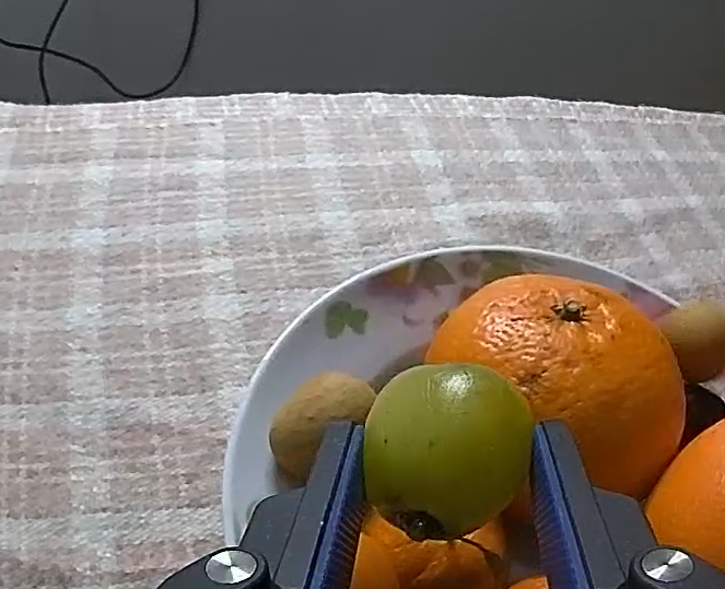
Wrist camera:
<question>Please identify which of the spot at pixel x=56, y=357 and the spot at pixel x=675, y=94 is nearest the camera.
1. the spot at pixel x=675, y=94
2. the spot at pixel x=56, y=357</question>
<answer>2. the spot at pixel x=56, y=357</answer>
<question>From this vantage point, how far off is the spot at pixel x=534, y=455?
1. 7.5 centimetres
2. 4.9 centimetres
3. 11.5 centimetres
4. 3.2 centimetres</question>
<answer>3. 11.5 centimetres</answer>
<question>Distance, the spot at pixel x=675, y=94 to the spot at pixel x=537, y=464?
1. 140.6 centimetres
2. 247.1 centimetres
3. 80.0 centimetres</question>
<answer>3. 80.0 centimetres</answer>
